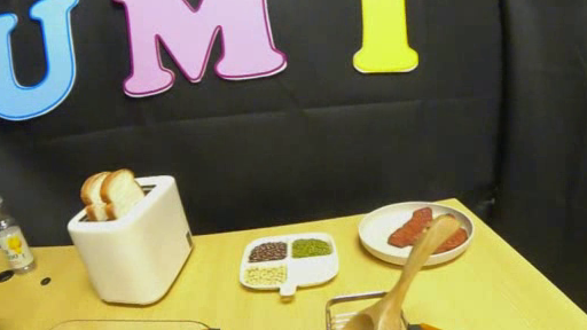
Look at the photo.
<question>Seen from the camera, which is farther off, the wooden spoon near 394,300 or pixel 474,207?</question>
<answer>Looks like pixel 474,207.</answer>
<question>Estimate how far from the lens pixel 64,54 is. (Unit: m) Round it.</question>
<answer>It's about 0.65 m away.</answer>
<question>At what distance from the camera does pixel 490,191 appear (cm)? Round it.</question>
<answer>Depth: 103 cm.</answer>
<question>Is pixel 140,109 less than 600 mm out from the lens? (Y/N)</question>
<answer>N</answer>
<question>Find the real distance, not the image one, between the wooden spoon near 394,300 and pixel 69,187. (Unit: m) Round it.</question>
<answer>0.76 m or so.</answer>
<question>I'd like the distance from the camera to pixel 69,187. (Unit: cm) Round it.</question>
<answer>74 cm from the camera.</answer>
